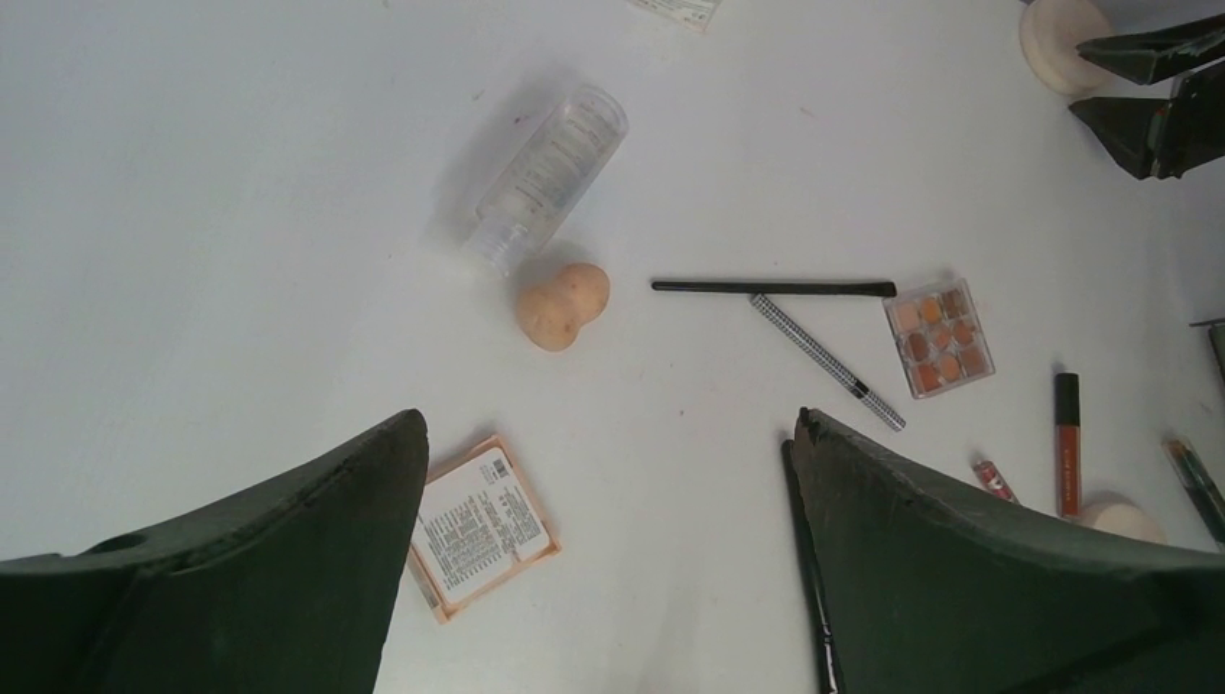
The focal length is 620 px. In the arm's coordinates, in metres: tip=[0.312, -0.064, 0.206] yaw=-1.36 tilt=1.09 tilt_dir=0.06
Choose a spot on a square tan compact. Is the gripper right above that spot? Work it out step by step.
Square tan compact: pixel (483, 534)
Spot straight below the gripper: (509, 447)
Gap right in the image: about -0.011 m
Gap up in the image: about -0.044 m
Image right, in the arm's axes = (cos(yaw), sin(yaw)) = (cos(-1.36), sin(-1.36)) = (0.209, -0.978)
Image up, in the arm's axes = (-sin(yaw), cos(yaw)) = (0.978, 0.209)
Move = gap right * image right + gap up * image up = -0.011 * (0.209, -0.978) + (-0.044) * (0.978, 0.209) = (-0.045, 0.002) m
New position = tip + move = (0.312, -0.064) + (-0.045, 0.002) = (0.267, -0.062) m
Distance to move = sqrt((-0.045)^2 + 0.002^2) = 0.045 m
Lined up (within 0.02 m)? 0.045 >= 0.02, so no
